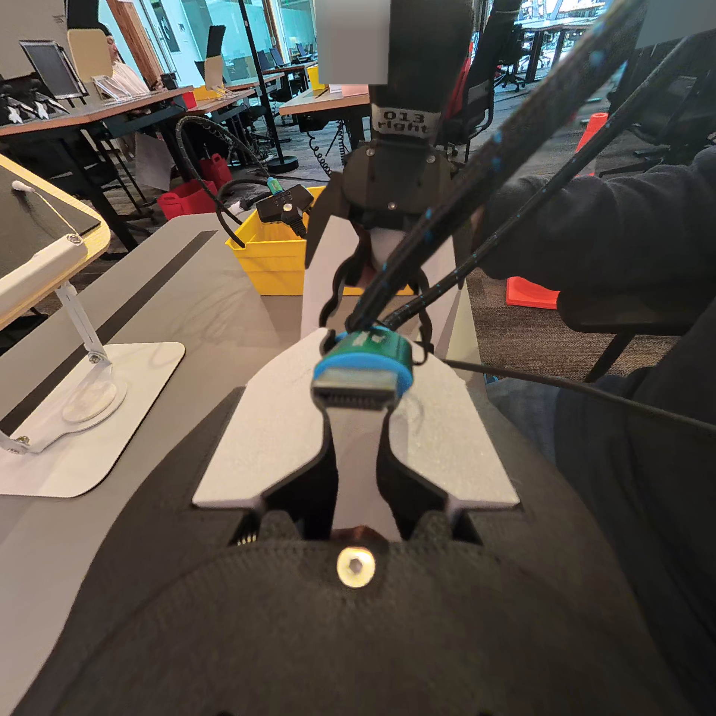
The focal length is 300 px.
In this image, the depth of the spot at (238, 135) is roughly 365.2cm.
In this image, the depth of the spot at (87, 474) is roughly 32.4cm.
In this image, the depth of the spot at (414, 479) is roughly 6.7cm.
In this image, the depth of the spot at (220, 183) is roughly 312.4cm.
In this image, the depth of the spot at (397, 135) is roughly 19.5cm.
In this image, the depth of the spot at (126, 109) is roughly 185.2cm.
